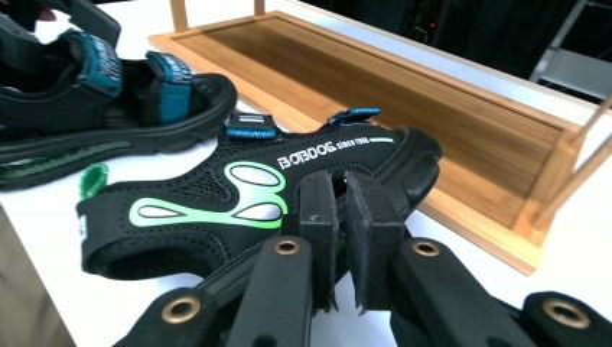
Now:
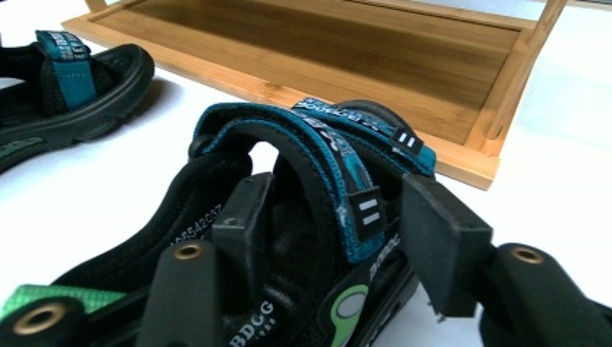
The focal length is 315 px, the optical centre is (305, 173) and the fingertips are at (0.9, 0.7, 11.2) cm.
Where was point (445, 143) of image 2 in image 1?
[493, 224]
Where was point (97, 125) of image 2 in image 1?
[179, 141]
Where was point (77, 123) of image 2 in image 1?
[164, 136]
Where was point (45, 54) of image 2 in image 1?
[157, 75]
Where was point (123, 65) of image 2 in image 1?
[211, 93]
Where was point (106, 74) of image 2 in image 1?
[199, 99]
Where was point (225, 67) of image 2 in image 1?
[295, 109]
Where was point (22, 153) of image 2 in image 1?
[109, 153]
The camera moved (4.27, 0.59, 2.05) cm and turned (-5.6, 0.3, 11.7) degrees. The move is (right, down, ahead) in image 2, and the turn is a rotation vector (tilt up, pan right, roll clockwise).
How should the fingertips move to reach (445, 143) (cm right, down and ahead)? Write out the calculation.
Same point in image 1: (493, 224)
Lens distortion: small
Corrected for the turn = (493, 224) rotated by (5.6, -0.3, -11.7) degrees = (493, 154)
Shift in x = 493 - 445 = 48 px
Pixels from centre = 493 - 305 = 188 px
Depth = (focal length * move right - pixels from centre * move ahead) / shift = (315 * 4.27 - 188 * 2.05) / 48 = (1345.05 - 385.4) / 48 = 959.65 / 48 = 20.0 cm
Right of the camera = (x - centre x) * depth / focal length = (445 - 305) * 20.0 / 315 = 8.9 cm
Down from the camera = (y - centre y) * depth / focal length = (143 - 173) * 20.0 / 315 = -1.9 cm
From the fingertips = (right, down, depth) - fingertips = (8.9, -1.9, 20.0) - (0.9, 0.7, 11.2) = (8.0, -2.6, 8.8) cm
If I closed now, would that point be between the fingertips? no
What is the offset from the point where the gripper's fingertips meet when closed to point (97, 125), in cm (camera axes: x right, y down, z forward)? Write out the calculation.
Same point in image 1: (179, 141)
Lens distortion: small
Corrected for the turn = (179, 141) rotated by (5.6, -0.3, -11.7) degrees = (169, 137)
Shift in x = 169 - 97 = 72 px
Pixels from centre = 169 - 305 = -136 px
Depth = (focal length * move right - pixels from centre * move ahead) / shift = (315 * 4.27 - (-136) * 2.05) / 72 = (1345.05 - (-278.8)) / 72 = 1623.85 / 72 = 22.6 cm
Right of the camera ≈ -15.1 cm
Down from the camera ≈ -3.5 cm
From the fingertips = (right, down, depth) - fingertips = (-15.1, -3.5, 22.6) - (0.9, 0.7, 11.2) = (-16.0, -4.2, 11.4) cm
If I closed now, would that point be between the fingertips? no
